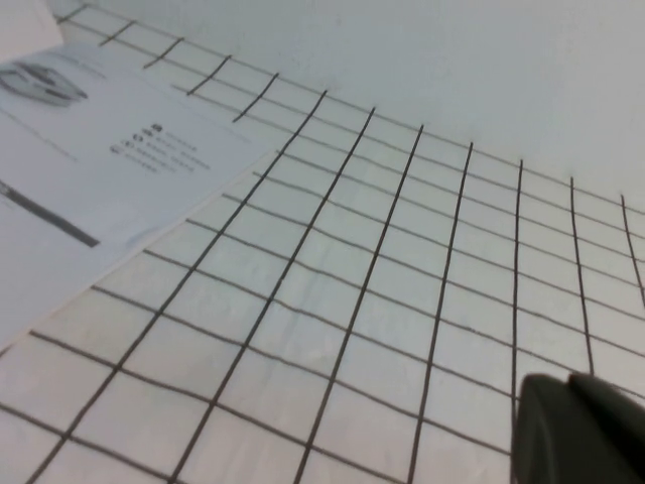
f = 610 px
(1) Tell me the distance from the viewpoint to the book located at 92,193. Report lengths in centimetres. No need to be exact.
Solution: Somewhere near 37 centimetres.
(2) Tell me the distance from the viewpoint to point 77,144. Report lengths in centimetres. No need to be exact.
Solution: Somewhere near 40 centimetres.
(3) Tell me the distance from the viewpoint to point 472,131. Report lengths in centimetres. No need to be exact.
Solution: Somewhere near 55 centimetres.
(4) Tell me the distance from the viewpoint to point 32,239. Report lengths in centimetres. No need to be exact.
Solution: Somewhere near 34 centimetres.
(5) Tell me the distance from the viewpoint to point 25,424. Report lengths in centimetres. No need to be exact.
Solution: Somewhere near 26 centimetres.
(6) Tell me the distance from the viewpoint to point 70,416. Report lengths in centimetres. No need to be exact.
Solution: Somewhere near 27 centimetres.
